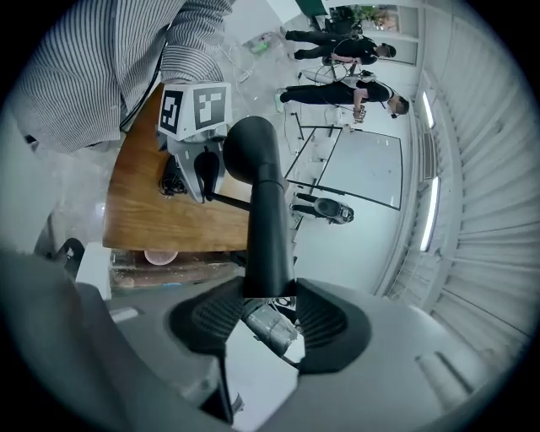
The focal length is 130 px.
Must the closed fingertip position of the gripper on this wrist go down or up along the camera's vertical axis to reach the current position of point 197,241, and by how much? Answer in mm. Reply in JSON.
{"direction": "down", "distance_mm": 74}

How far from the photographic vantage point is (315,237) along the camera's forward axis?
3.427 m

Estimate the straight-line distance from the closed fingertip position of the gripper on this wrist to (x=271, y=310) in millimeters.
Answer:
2752

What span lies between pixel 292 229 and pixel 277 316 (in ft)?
7.638

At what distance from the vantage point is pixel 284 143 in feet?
6.857

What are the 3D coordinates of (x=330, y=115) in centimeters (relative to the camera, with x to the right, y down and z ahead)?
(179.4, -303.6, 305.9)

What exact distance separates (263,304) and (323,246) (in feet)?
6.843

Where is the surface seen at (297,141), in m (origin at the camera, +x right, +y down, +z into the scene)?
(0.539, -1.512, 2.354)

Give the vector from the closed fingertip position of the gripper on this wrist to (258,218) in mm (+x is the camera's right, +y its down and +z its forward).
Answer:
(-5, -50, 18)

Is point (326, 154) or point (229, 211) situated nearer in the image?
point (229, 211)

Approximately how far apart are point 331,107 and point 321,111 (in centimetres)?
52.5

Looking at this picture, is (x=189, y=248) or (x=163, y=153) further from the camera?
(x=189, y=248)

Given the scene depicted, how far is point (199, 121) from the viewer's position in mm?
123

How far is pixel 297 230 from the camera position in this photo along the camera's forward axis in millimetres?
3757

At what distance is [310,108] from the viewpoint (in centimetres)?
242.2

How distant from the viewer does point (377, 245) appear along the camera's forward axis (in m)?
2.524

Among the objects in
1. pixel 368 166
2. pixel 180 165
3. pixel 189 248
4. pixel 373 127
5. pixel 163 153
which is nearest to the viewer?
pixel 180 165

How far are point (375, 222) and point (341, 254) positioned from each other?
1187mm

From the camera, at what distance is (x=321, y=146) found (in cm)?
314.0

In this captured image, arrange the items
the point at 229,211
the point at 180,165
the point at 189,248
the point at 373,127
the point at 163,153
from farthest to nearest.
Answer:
the point at 373,127
the point at 229,211
the point at 189,248
the point at 163,153
the point at 180,165

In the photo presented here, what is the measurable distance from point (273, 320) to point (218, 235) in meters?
2.230

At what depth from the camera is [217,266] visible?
1376 millimetres

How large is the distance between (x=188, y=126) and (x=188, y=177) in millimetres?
82

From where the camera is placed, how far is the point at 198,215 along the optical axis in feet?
1.728

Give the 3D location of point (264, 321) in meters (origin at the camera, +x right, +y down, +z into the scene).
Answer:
(-0.111, 1.852, 1.839)

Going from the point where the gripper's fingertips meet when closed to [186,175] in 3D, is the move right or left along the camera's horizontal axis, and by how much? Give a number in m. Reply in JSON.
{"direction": "left", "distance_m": 0.124}
